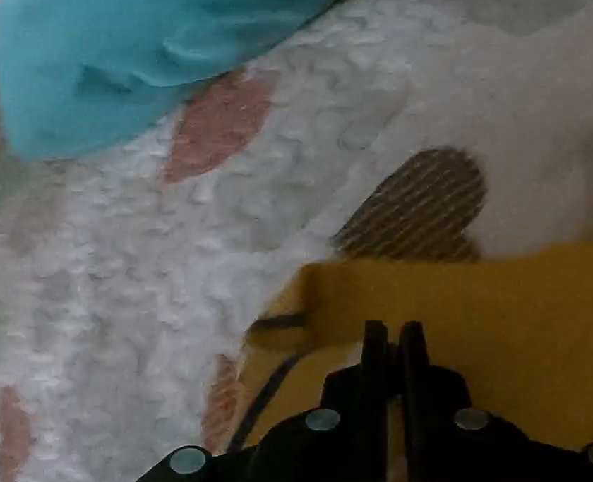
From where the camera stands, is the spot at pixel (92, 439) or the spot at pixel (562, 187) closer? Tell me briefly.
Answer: Closer: the spot at pixel (562, 187)
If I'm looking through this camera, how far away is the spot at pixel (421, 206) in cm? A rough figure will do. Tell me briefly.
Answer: 17 cm from the camera.
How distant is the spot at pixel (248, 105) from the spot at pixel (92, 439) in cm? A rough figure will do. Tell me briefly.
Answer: Roughly 22 cm.
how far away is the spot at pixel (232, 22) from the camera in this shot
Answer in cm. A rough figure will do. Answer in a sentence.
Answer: I'd say 25 cm.
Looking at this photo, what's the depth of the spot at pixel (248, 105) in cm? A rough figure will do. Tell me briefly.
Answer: Approximately 25 cm.
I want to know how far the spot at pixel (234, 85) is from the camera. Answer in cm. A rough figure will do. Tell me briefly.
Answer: 27 cm or so.
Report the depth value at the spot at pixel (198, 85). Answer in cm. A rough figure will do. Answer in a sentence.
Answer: The spot at pixel (198, 85) sits about 29 cm away.
